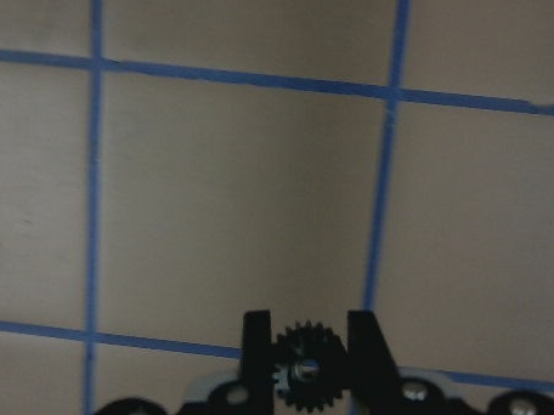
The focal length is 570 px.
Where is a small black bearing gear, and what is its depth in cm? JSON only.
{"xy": [309, 374], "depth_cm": 15.2}
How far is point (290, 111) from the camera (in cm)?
45.6
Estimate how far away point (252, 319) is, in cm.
15.2
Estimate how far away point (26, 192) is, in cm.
48.1
